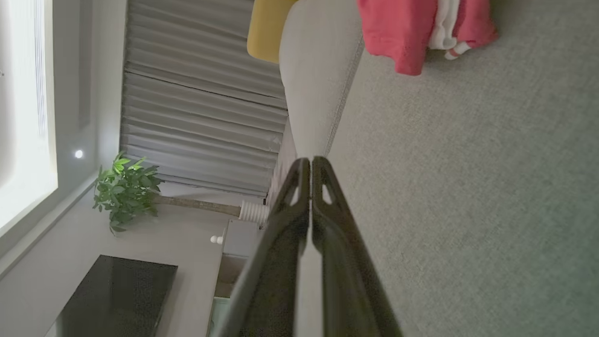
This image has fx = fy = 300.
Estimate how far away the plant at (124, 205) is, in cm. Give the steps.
Actual size ≈ 74.0 cm
Endpoints: (120, 231), (132, 163)
Size in the image = √((132 - 120)² + (231 - 163)²) = 69 px
Depth = focal length × actual size / size in the image = 300 × 74.0 / 69 = 321.7 cm
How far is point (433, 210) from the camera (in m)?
0.18
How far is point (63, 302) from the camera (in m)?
2.30
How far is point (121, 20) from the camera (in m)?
3.23
